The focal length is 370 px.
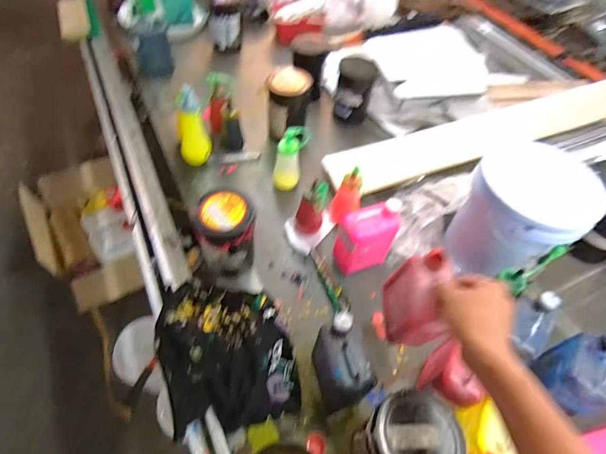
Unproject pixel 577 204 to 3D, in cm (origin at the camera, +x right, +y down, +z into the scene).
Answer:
(46.3, -3.7, 63.8)

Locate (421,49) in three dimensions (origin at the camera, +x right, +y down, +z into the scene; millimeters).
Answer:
(343, -516, 1084)

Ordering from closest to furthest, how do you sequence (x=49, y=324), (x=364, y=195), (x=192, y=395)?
1. (x=192, y=395)
2. (x=364, y=195)
3. (x=49, y=324)

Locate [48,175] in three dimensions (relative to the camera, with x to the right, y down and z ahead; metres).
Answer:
(-1.197, -0.241, 1.691)

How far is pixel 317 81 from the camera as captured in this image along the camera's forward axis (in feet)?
3.500

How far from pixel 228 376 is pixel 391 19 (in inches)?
50.61

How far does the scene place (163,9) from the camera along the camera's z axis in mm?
1195

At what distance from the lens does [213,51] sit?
1.168 metres

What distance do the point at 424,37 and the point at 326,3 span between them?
1.151 feet

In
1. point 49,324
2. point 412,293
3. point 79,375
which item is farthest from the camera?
point 49,324

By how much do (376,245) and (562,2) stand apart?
96.77 inches

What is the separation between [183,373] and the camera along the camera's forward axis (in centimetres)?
58.2

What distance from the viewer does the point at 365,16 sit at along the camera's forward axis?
1319mm

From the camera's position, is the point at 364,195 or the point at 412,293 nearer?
the point at 412,293

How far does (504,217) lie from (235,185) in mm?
559

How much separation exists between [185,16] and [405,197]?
913 millimetres

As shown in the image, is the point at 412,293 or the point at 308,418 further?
the point at 308,418

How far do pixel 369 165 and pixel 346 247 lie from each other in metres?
0.306

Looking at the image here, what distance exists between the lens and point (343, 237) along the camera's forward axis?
71.0 centimetres

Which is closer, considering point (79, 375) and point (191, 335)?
point (191, 335)

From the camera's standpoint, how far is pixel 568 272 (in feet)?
2.667

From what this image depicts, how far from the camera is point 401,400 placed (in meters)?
0.473

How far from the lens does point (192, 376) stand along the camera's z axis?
58.1 cm
